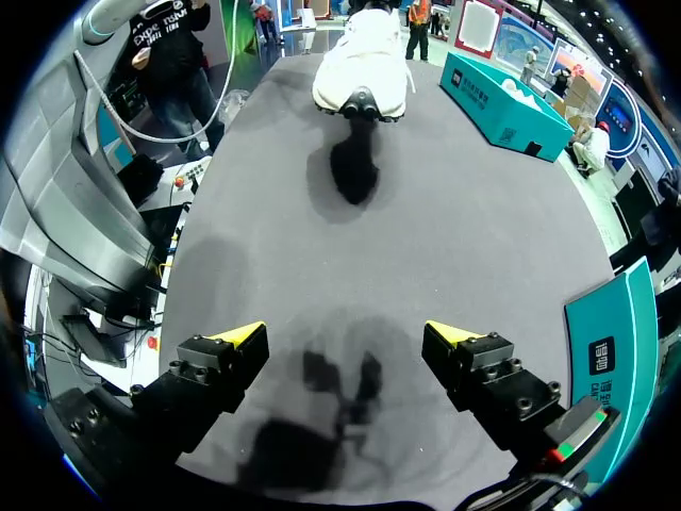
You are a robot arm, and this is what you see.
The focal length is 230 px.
camera range to pixel (444,226):
29.9 cm
pixel (405,137) distance from lens:
39.8 cm
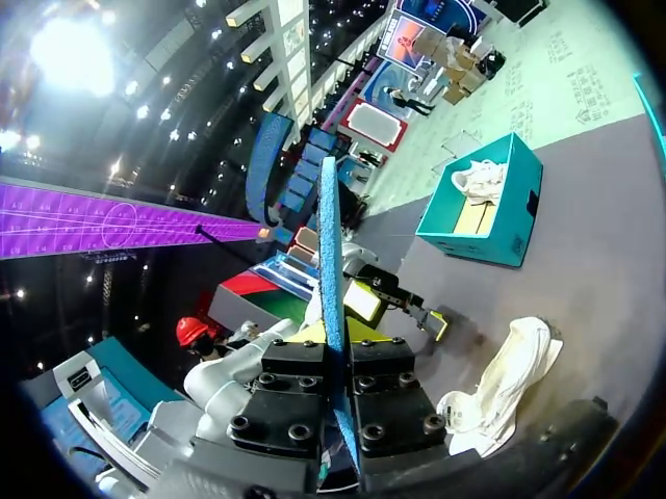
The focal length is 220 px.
camera range to pixel (253,186):
793.2 cm
pixel (276,188) distance from lens:
814.0 cm
